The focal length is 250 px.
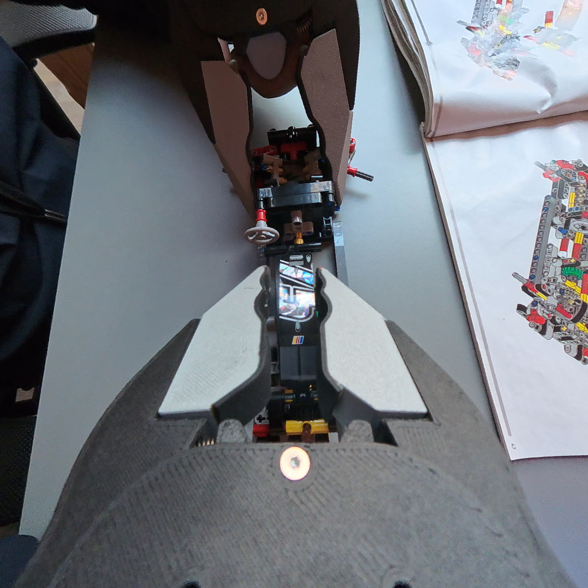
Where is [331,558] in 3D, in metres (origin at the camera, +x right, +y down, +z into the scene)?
(0.006, 0.041, 0.039)

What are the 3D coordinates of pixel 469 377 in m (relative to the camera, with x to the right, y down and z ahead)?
(0.127, 0.061, 0.179)

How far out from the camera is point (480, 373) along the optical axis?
7.06 inches

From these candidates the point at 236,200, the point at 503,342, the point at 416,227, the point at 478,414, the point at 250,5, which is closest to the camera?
the point at 478,414

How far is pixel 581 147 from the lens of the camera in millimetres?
202

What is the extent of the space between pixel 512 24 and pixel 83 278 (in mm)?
441

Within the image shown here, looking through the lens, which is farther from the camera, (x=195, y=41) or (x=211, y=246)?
(x=211, y=246)

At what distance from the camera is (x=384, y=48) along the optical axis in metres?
0.25

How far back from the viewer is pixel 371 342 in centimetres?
8.4

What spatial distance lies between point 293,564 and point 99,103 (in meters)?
0.41

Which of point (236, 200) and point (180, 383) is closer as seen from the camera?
point (180, 383)

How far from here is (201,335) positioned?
0.09m

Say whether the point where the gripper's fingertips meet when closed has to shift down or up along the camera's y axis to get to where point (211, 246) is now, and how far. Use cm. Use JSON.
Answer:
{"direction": "up", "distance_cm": 2.9}

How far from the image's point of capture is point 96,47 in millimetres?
295

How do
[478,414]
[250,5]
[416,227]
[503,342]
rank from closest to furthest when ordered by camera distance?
[478,414] → [250,5] → [503,342] → [416,227]

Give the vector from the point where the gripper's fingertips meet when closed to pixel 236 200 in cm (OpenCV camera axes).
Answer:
(-5.3, -7.4, 7.8)

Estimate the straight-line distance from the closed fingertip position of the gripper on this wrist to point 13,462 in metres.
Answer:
0.31

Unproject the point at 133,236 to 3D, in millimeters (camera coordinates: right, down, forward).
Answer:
(-151, -54, 233)

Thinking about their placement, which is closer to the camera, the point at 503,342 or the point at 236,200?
the point at 503,342

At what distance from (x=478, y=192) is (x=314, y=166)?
0.450 feet

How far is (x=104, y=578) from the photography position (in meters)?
0.04

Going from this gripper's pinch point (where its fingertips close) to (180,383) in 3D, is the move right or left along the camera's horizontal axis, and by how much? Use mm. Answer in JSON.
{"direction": "left", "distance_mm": 32}

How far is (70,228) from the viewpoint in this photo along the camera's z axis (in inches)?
9.51

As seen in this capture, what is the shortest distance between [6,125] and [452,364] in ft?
1.39

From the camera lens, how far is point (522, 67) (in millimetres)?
203

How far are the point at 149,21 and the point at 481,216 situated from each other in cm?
41.9

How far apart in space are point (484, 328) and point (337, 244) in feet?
0.41
